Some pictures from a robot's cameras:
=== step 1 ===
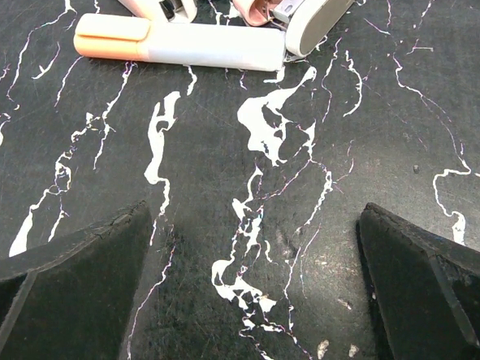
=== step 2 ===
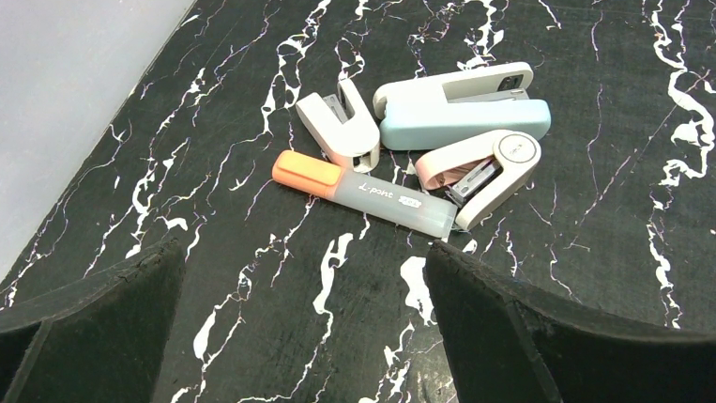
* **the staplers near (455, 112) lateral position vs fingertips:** Right 9 centimeters.
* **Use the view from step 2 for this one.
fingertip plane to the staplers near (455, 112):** 12 centimeters.
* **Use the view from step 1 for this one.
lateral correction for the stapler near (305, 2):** Right.
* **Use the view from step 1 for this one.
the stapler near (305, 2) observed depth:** 17 centimeters.
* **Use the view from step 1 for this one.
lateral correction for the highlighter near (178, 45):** Left.
